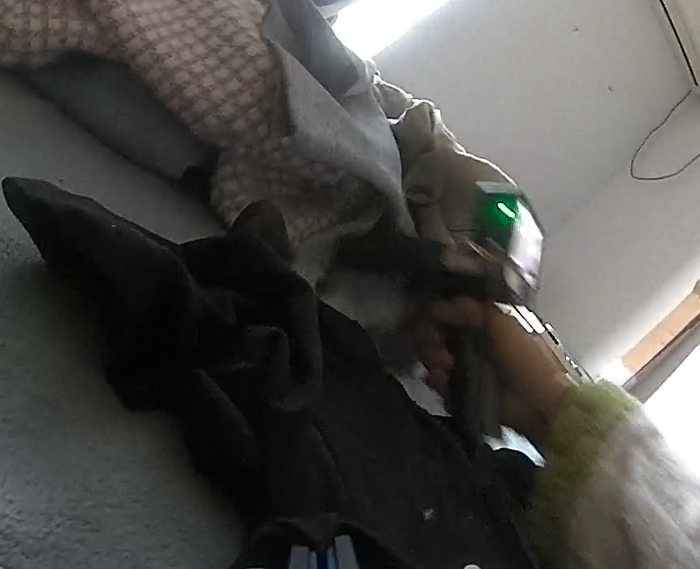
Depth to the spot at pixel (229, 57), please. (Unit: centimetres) The depth is 38.1 cm.
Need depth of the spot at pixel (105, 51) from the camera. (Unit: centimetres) It's roughly 35.4 cm from the lens.
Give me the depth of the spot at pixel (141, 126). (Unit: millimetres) The depth is 382 mm.
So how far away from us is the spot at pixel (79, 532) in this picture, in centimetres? 11.7 cm, roughly.
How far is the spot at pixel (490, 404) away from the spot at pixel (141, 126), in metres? About 0.295 m, straight-line.
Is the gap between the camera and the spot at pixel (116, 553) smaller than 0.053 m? nope
